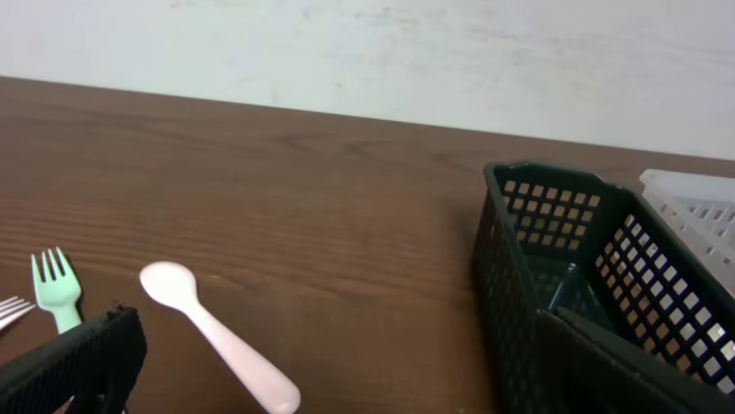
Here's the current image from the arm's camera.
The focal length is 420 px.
How much farther forward along the gripper's axis is the white basket at (x=700, y=203) than the fingertips?
Answer:
10.0 inches
Tell me how much farther the gripper must advance to line up with the black basket at (x=610, y=315).
Answer:
7.0 inches
What is the depth gap between the gripper fingertips and the white spoon, along the approach direction only?
Answer:
6.9 inches
